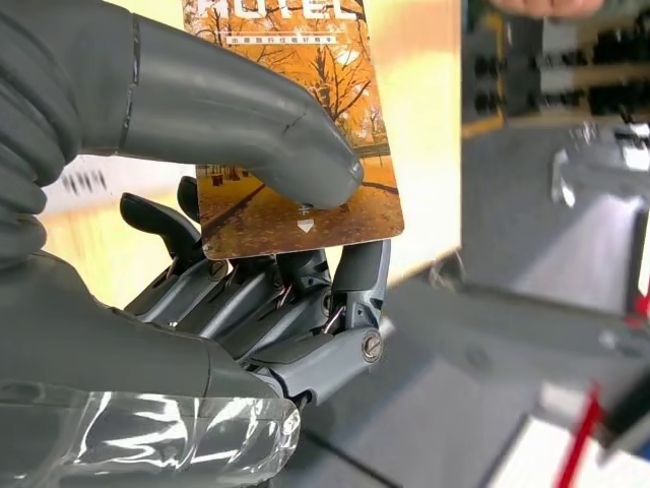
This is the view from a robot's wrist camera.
Estimate depth: the spot at [567, 373]. Report lengths in metres. Reply in plain English.
Looks like 1.193 meters.
i need the depth for the spot at [547, 341]
Report lengths in metres. Reply in plain English.
It's roughly 1.232 meters from the lens.
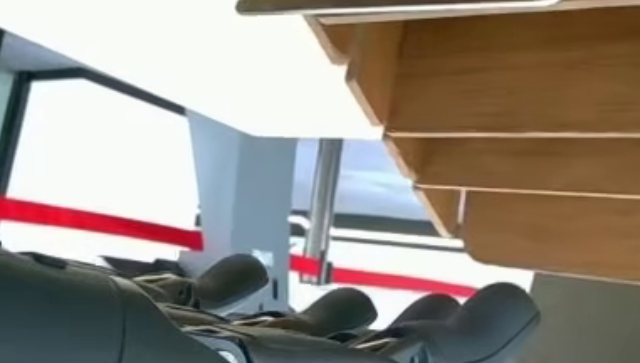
Estimate depth: the spot at [506, 163]. Report lengths in metres. Reply in plain English.
Looks like 0.201 meters.
i need the depth for the spot at [76, 103]
Report lengths in metres. Reply in plain English.
It's roughly 3.626 meters from the lens.
